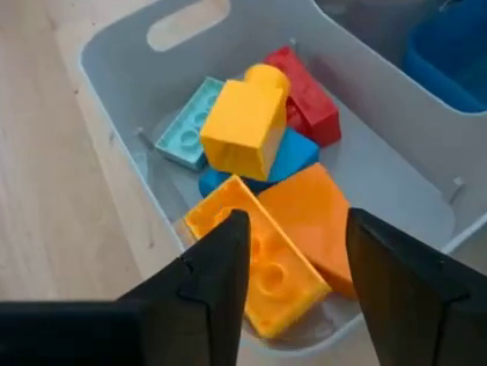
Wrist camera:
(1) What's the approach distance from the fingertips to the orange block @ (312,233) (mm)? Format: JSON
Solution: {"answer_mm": 57}
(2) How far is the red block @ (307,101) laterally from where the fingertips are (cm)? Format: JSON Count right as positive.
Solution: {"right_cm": 1.6}
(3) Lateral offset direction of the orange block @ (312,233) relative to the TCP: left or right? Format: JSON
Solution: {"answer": "right"}
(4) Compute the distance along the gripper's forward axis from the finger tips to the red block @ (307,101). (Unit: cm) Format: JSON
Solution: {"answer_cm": 12.1}
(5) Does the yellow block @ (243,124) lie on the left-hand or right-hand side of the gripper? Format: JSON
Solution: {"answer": "left"}
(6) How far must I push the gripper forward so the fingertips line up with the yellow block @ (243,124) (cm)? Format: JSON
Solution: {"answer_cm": 7.5}
